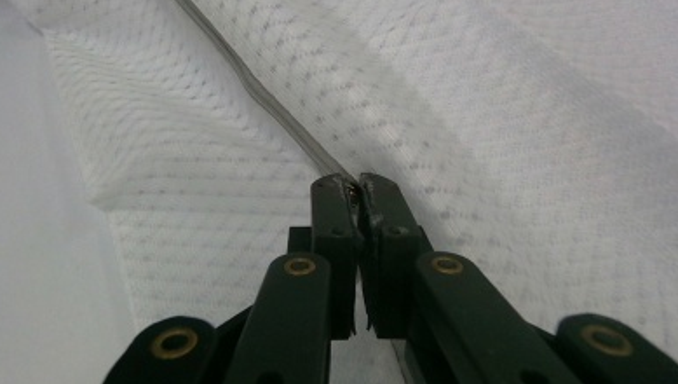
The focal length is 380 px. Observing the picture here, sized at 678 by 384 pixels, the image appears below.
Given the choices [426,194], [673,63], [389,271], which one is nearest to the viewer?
[389,271]

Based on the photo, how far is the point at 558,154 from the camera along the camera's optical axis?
12.1 cm

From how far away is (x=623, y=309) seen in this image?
0.105m

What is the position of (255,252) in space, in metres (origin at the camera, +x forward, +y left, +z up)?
(0.114, 0.025, -0.018)

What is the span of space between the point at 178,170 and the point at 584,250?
0.138 m

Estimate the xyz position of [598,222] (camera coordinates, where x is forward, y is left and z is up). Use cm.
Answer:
(11.3, -7.7, -0.9)

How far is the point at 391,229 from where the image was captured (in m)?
0.078

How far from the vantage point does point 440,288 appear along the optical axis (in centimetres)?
6.5

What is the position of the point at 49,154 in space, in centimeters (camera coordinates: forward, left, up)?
(16.0, 12.6, 1.6)

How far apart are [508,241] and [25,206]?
0.185 m

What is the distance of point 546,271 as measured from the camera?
0.102 metres

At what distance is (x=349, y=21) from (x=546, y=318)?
0.121 metres

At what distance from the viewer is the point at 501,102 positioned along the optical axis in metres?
0.130

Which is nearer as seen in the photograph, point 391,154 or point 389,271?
point 389,271

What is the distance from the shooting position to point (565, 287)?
98mm

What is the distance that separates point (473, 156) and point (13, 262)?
18.0 cm

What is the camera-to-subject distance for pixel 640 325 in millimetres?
103

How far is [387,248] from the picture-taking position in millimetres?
76

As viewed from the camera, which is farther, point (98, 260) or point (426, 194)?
point (98, 260)

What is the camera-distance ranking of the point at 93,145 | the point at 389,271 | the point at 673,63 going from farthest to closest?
1. the point at 93,145
2. the point at 673,63
3. the point at 389,271

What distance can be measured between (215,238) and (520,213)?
0.097 metres

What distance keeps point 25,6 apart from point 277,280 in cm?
22.5

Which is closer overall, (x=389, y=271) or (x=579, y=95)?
(x=389, y=271)
